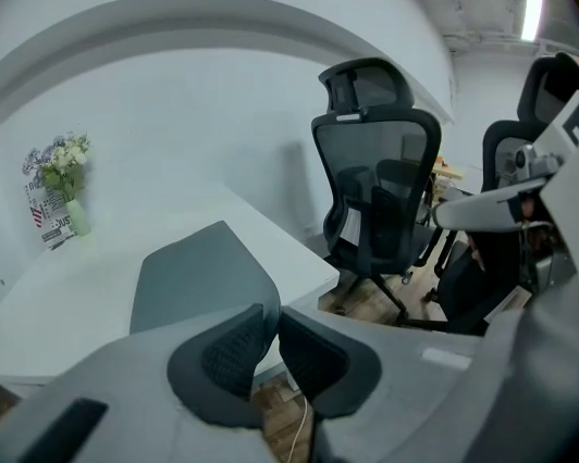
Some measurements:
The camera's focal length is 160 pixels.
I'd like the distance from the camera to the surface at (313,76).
64.3 cm
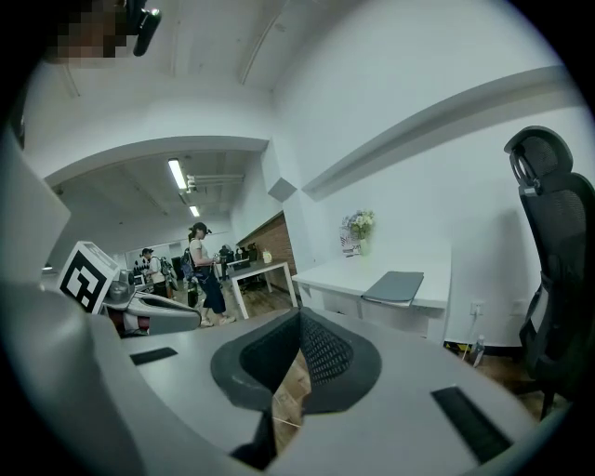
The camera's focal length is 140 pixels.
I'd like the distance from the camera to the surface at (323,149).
102.7 cm
